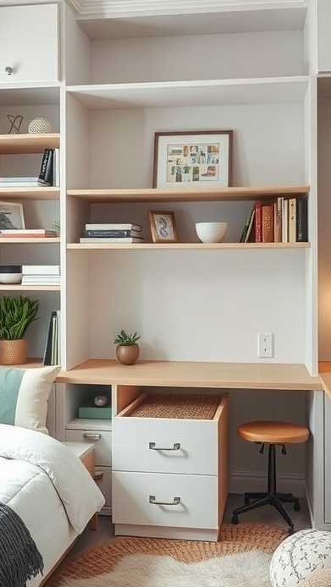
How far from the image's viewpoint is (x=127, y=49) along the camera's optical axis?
3668mm

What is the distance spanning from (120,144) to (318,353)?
1526 mm

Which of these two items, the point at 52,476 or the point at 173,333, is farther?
the point at 173,333

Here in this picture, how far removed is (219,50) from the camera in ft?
11.7

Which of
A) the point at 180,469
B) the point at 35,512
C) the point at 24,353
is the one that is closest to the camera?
the point at 35,512

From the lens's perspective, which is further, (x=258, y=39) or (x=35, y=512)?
(x=258, y=39)

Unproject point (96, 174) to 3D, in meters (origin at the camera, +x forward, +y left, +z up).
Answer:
(3.70, 0.38, 0.65)

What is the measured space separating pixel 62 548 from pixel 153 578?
1.36ft

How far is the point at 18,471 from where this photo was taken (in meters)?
2.42

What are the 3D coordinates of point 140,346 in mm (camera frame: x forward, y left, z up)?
(3684, 133, -287)

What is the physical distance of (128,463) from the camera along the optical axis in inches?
121

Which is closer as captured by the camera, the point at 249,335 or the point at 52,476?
the point at 52,476

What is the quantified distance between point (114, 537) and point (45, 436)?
68 centimetres

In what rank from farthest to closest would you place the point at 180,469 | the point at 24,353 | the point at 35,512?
the point at 24,353
the point at 180,469
the point at 35,512

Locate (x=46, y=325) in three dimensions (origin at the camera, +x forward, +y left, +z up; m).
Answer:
(3.75, 0.66, -0.17)

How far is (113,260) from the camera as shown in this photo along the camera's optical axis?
369 centimetres

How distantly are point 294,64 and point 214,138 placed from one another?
0.57 meters

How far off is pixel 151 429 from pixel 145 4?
6.67 ft

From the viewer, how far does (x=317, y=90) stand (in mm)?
3113

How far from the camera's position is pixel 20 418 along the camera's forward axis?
2898 millimetres

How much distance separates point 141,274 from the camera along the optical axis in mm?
3660

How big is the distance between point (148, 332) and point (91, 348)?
1.10ft

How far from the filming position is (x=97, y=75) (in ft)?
12.1
